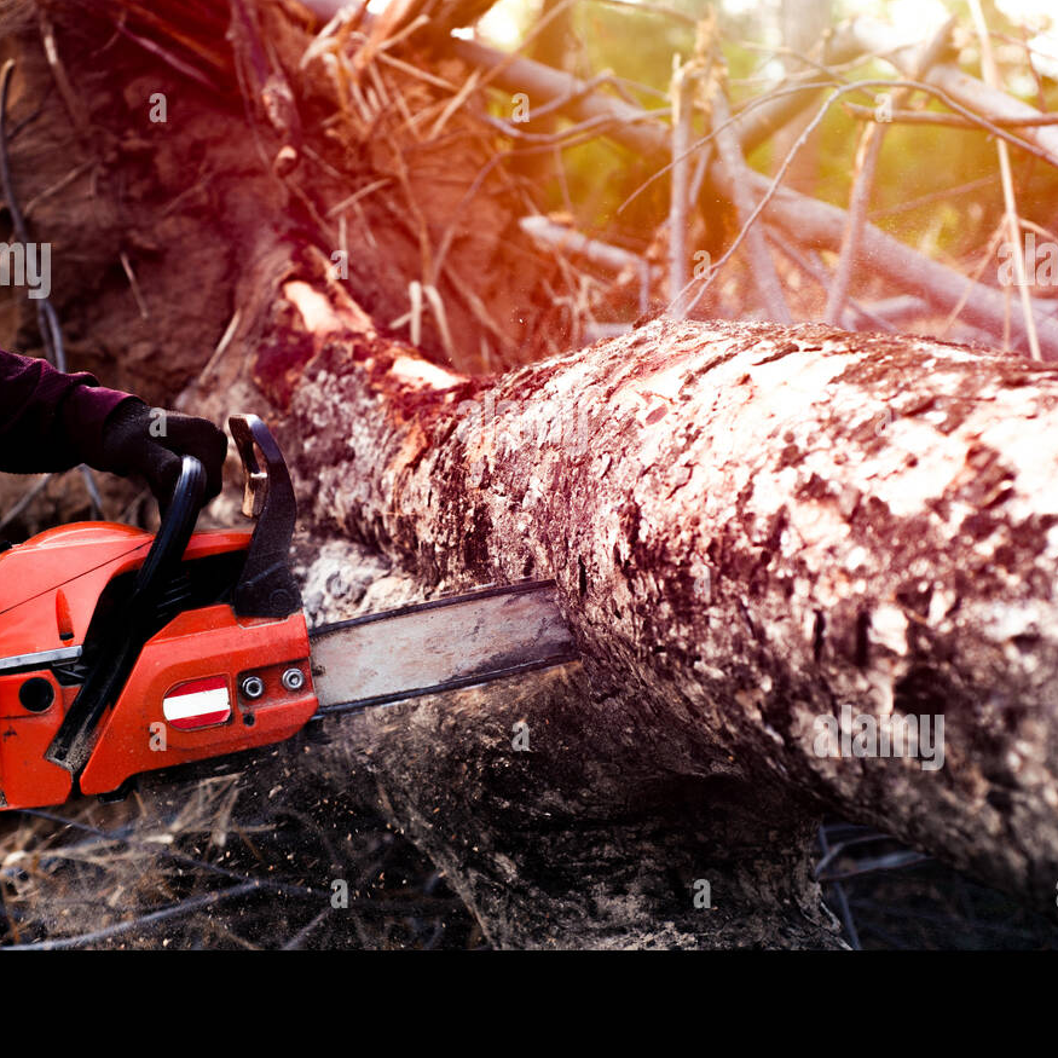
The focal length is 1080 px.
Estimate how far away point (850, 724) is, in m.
0.65
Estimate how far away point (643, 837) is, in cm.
98.0
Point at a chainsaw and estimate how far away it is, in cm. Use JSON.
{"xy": [178, 654], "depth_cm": 83.8}
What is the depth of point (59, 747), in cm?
82.7
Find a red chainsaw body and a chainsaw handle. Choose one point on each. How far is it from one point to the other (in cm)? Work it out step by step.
Red chainsaw body: pixel (143, 707), depth ≈ 83.2 cm
Chainsaw handle: pixel (129, 623), depth ≈ 83.7 cm
Difference across the image ≈ 6.6 cm
Depth difference = 83.7 - 83.2 = 0.5 cm
Total distance = √(difference across the image² + depth difference²) = √(6.6² + 0.5²) = 6.6 cm
